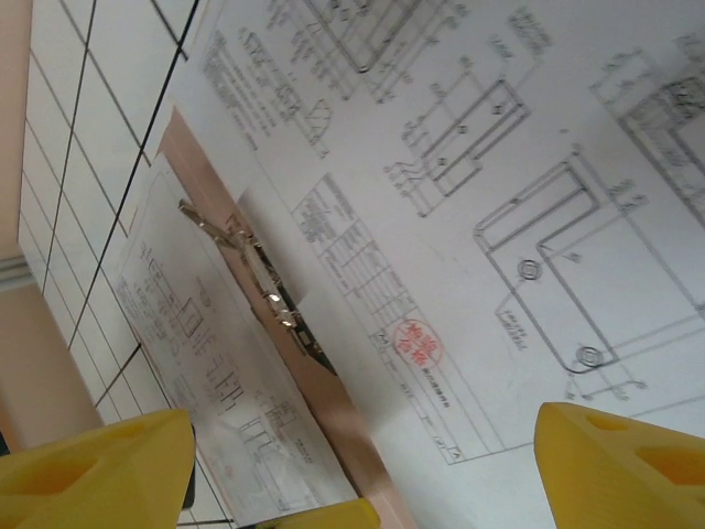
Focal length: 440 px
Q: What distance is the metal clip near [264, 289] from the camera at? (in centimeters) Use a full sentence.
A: From the lens, the metal clip near [264, 289] is about 26.6 cm away.
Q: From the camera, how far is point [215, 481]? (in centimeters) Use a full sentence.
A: The camera is separated from point [215, 481] by 42.3 cm.
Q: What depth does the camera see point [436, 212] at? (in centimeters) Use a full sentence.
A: In camera coordinates, point [436, 212] has a depth of 17.5 cm.
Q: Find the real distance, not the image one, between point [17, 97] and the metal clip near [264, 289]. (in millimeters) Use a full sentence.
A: In the real scene, point [17, 97] and the metal clip near [264, 289] are separated by 423 mm, point to point.
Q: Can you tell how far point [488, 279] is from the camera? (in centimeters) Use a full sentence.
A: The distance between the lens and point [488, 279] is 16.7 cm.
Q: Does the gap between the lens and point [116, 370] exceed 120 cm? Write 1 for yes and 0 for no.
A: 0
